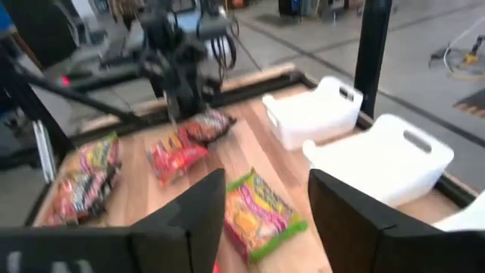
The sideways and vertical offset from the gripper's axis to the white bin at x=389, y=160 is 26.2 cm right and 14.9 cm down.
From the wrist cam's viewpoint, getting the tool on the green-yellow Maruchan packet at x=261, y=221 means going down.
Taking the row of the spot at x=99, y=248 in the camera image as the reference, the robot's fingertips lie above it.
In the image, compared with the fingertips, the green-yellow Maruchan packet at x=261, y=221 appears lower.
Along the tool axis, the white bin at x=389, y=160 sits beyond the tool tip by 32.8 cm.
